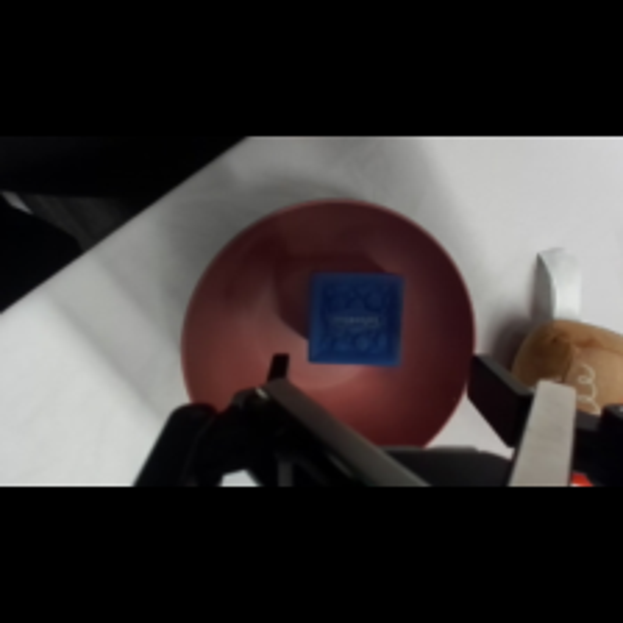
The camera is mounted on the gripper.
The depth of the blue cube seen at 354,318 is 186 millimeters.
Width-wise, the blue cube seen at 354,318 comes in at 50 millimeters.
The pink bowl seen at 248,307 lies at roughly 231 millimeters from the camera.
